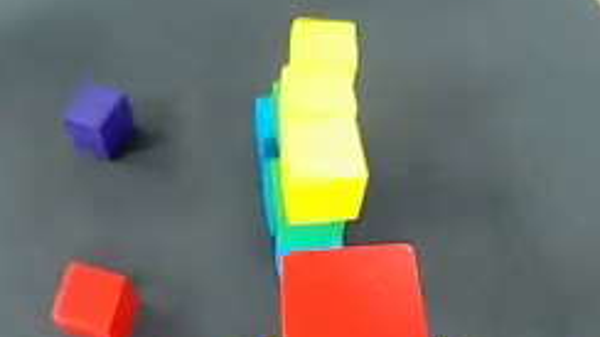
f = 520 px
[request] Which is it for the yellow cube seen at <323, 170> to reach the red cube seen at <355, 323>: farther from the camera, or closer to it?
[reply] Closer.
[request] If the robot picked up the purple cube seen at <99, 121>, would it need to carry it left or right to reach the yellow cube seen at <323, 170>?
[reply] Right.
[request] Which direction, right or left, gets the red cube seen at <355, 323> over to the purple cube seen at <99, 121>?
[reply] Left.
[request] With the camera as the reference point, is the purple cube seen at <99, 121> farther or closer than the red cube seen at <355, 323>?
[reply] Farther.
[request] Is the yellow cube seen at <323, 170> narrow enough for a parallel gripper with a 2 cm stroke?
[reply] No.
